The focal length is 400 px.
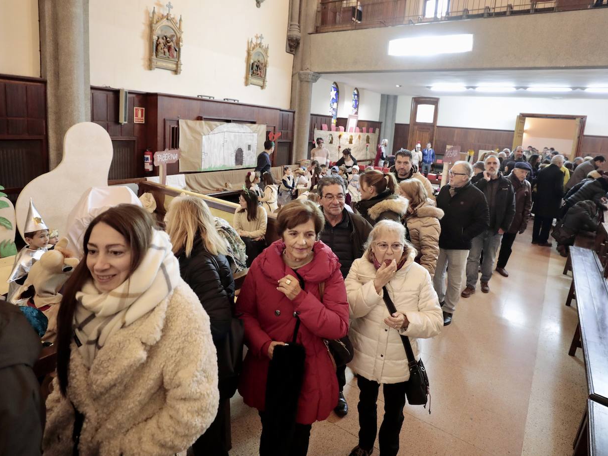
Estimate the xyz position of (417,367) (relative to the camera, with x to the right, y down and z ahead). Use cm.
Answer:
(60, 74, 213)

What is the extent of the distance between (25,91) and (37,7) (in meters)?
1.33

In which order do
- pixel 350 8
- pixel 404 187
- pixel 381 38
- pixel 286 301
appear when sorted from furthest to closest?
pixel 350 8
pixel 381 38
pixel 404 187
pixel 286 301

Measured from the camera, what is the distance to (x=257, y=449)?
8.12 feet

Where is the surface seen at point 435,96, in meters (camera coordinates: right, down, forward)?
(6.00, -5.97, 18.21)

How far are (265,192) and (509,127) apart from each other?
50.0ft

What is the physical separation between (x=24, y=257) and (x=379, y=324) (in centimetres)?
222

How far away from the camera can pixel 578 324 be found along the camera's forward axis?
3.50 m

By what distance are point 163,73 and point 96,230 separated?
824cm

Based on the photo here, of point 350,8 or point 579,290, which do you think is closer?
point 579,290

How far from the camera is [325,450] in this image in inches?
98.9

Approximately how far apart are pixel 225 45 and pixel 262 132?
92.6 inches

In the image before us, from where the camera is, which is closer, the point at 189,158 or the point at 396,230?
the point at 396,230

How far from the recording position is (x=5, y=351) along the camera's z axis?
88 centimetres

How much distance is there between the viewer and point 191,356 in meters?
1.27

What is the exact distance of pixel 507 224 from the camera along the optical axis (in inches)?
199

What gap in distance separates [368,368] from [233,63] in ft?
31.7

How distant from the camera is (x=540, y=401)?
315cm

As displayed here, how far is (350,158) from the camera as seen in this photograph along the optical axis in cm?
1006

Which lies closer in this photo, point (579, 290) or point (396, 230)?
point (396, 230)

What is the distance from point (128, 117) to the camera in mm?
7854

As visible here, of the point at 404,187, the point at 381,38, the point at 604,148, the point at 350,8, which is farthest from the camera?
the point at 604,148

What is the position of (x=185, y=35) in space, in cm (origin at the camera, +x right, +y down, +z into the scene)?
(-260, -424, 876)
